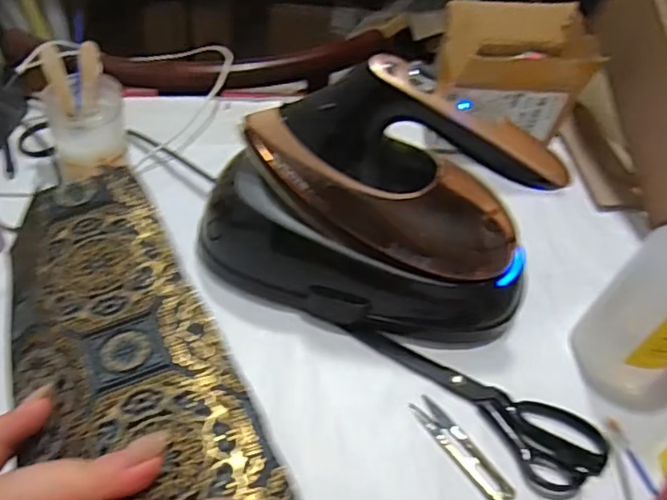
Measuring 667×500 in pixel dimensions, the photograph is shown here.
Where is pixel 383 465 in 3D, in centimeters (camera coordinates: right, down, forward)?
(3.8, 17.3, 45.8)

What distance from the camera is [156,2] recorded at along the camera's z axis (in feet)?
6.375

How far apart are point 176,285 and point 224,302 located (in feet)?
1.075

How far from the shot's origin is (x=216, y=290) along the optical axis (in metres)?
0.558

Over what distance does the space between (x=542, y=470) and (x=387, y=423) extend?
0.121 meters

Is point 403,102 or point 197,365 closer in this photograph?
point 197,365

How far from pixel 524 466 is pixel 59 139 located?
53.3cm

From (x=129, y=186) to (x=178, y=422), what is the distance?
0.126m

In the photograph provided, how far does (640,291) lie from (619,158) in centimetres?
26.3

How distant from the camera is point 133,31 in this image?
201.0cm

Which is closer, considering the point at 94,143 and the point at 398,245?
the point at 398,245

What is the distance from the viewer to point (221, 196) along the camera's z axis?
22.05 inches

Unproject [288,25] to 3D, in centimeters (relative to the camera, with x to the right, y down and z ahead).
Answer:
(-17.3, -73.3, 208.1)

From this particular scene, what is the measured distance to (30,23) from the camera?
1618 mm

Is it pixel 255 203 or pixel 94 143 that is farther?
pixel 94 143

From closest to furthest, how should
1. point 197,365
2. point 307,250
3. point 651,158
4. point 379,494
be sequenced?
1. point 197,365
2. point 379,494
3. point 307,250
4. point 651,158

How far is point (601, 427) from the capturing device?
1.665 ft

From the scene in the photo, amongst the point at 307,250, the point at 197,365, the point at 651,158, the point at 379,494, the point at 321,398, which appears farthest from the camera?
the point at 651,158

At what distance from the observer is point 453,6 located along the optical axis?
2.354 ft

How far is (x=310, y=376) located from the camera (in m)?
0.504

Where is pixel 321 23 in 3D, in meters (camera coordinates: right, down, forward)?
(-0.065, -0.713, 2.039)

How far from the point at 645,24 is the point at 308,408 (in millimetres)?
494

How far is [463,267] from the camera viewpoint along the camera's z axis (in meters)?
0.520
